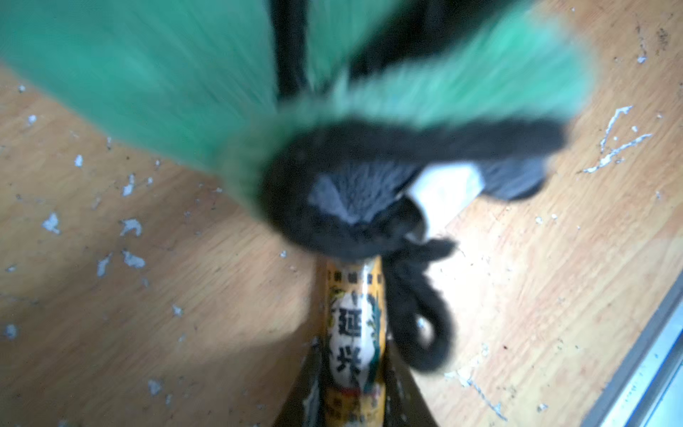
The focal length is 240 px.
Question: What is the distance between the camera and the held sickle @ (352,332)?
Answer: 7.7 centimeters from the camera.

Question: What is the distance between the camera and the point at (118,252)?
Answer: 9.0 centimeters from the camera.

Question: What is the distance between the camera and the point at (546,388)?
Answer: 11.3 centimeters from the camera.

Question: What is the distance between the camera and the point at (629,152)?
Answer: 13.5 centimeters from the camera.

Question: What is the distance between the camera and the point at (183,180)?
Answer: 9.6 centimeters from the camera.

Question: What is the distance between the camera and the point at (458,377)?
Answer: 10.6 centimeters from the camera.

